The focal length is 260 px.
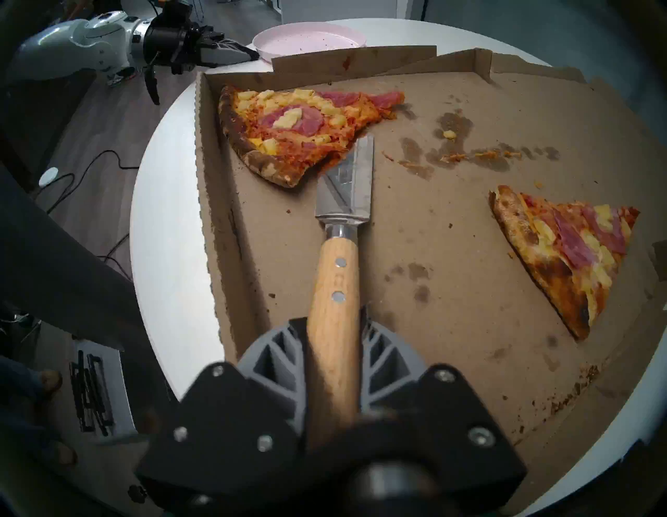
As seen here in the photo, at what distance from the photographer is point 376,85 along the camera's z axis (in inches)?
12.47

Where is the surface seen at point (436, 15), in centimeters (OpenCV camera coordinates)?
(44.9, -99.8, 86.5)

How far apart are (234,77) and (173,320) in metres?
0.281

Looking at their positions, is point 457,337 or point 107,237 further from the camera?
point 107,237

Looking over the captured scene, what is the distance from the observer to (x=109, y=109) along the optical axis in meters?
1.708

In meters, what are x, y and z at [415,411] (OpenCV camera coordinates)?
(0.023, 0.041, 0.062)

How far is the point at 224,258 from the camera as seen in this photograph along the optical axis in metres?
0.146

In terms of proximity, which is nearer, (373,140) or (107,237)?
(373,140)

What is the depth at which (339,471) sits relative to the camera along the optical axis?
0.152 ft

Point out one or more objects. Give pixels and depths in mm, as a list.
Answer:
- pizza server (339, 230): 160 mm
- pizza slice (300, 126): 249 mm

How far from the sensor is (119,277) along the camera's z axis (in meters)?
0.353

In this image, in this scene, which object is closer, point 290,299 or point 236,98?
point 290,299

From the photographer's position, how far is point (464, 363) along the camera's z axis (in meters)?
0.147

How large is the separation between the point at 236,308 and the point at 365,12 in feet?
3.898

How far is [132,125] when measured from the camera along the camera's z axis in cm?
154.8

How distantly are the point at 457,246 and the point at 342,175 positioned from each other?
0.107 metres

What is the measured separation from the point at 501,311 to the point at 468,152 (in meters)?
0.171

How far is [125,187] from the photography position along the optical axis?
4.074 feet
